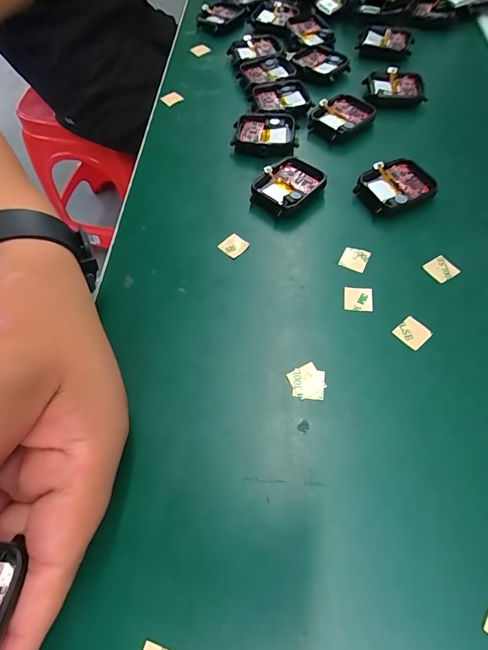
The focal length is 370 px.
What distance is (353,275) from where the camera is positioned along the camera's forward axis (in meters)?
0.217

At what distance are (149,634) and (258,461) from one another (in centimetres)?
7.4

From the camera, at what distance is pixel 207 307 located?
0.211m

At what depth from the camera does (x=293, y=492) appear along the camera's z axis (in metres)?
0.160

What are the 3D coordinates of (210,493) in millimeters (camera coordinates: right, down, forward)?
(-15, 74, 161)

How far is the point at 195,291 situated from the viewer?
0.215 metres

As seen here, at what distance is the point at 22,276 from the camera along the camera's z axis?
13.6 centimetres

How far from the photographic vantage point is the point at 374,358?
0.190 m

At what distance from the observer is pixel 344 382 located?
7.20 inches

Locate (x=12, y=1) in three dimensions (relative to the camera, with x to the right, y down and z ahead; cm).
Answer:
(-30.3, -42.4, 48.2)

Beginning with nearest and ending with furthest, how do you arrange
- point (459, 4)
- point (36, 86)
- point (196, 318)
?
point (196, 318), point (459, 4), point (36, 86)

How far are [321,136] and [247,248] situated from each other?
0.123m

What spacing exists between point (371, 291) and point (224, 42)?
304 millimetres

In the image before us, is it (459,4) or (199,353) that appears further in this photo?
(459,4)

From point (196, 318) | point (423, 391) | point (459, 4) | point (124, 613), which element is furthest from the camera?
point (459, 4)

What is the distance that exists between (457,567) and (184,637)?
0.108 metres

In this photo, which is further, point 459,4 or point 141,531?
point 459,4

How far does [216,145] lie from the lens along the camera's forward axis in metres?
0.286

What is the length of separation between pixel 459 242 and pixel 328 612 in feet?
0.676

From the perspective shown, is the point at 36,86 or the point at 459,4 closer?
the point at 459,4

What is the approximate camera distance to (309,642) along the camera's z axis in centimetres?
13.6

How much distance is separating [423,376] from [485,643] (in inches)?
4.02

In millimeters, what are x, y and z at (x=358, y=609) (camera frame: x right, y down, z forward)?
(44, 108, 140)
